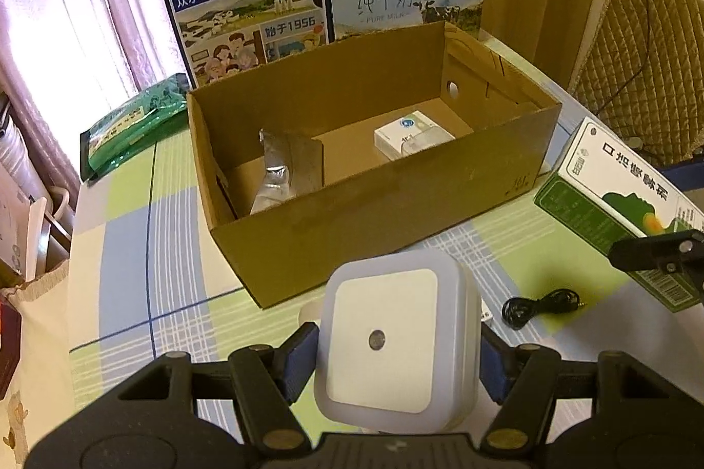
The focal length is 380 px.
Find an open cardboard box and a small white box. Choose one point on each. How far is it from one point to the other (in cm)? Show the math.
Open cardboard box: at (348, 217), depth ≈ 30.5 cm
Small white box: at (409, 138), depth ≈ 45.2 cm
Difference in the image plane ≈ 11.8 cm
Depth difference = 45.2 - 30.5 = 14.7 cm
Distance = sqrt(difference in the image plane^2 + depth difference^2) = sqrt(11.8^2 + 14.7^2) = 18.9 cm
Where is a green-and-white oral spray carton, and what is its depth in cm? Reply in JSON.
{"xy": [620, 197], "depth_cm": 17.2}
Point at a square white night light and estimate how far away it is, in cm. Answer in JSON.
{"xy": [394, 345], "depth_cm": 12.3}
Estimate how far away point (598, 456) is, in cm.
4.9
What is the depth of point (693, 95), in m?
0.638
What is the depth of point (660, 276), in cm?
16.9
